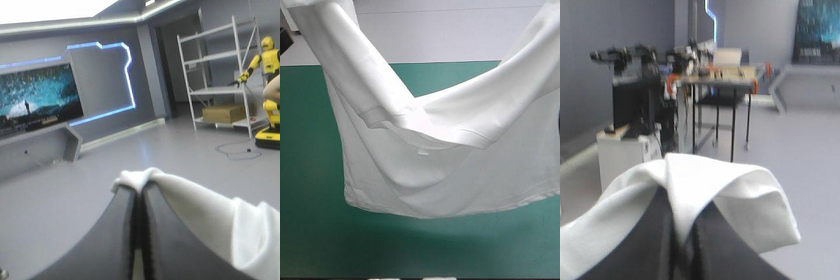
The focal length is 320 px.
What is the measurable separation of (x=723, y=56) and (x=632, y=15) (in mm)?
1302

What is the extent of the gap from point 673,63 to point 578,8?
1053mm

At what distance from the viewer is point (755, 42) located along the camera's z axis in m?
4.592

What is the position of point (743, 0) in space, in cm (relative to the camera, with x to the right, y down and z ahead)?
(60.1, -194.7, 446.2)

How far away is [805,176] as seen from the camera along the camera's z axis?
2.659 m

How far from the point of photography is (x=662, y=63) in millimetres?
2959

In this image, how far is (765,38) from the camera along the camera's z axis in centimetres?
453.3

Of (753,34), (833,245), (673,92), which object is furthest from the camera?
(753,34)

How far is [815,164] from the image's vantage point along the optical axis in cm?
287.7

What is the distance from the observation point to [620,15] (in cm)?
353.6

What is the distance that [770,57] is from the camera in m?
4.597

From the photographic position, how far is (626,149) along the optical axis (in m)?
2.299

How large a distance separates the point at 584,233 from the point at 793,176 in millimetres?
2660

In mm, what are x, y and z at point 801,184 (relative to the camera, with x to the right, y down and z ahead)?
(764, 336, 2534)

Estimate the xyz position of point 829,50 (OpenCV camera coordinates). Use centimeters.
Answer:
(169.7, -118.7, 432.1)

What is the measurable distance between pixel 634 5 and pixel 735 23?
1549 millimetres

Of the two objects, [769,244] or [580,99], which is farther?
[580,99]

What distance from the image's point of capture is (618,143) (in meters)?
2.297

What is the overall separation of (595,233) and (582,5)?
10.751 feet

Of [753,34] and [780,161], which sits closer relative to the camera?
[780,161]

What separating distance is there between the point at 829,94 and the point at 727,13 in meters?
1.797

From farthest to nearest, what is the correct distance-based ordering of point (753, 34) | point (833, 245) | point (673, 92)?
1. point (753, 34)
2. point (673, 92)
3. point (833, 245)

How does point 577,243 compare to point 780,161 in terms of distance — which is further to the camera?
point 780,161
